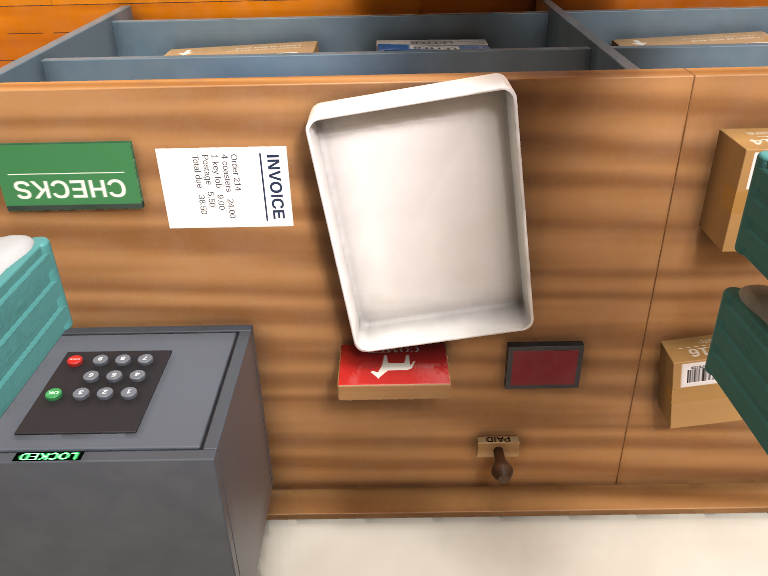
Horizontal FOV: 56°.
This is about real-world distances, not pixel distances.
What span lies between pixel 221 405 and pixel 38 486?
0.199 m

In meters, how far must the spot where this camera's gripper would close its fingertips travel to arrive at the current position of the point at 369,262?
0.759

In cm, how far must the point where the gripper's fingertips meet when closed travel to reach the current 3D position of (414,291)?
78.0

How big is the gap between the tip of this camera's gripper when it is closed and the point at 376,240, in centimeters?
74.5

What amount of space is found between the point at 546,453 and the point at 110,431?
24.03 inches

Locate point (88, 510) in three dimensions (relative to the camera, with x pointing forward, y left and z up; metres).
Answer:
(0.758, 0.312, -0.235)

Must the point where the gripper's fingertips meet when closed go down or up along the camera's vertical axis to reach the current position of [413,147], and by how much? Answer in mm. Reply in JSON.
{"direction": "up", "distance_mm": 157}

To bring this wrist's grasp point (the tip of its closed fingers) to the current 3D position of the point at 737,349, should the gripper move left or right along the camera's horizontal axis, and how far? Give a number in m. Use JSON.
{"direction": "right", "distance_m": 0.061}

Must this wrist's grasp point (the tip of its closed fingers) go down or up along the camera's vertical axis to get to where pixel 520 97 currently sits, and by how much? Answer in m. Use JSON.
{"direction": "up", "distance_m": 0.207}

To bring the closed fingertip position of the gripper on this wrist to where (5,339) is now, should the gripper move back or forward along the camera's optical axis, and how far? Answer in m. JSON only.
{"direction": "back", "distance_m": 0.019}

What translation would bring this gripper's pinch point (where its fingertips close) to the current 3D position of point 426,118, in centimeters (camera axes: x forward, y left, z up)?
(66.7, -4.6, 18.6)

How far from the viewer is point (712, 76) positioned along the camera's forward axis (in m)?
0.778

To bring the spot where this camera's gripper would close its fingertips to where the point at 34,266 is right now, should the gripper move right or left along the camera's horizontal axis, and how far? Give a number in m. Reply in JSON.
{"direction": "left", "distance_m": 0.061}

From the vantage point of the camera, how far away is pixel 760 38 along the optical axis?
138.9 cm

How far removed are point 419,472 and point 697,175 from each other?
564 millimetres

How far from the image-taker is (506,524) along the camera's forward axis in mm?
1035

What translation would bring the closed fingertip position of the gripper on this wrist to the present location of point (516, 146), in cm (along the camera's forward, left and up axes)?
(62.8, -13.8, 14.7)

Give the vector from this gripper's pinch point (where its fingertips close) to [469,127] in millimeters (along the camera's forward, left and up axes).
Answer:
(672, -94, 177)

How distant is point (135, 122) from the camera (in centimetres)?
80.4

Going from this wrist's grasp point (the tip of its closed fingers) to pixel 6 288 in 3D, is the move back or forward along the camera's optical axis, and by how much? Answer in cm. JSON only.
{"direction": "back", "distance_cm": 1.7}
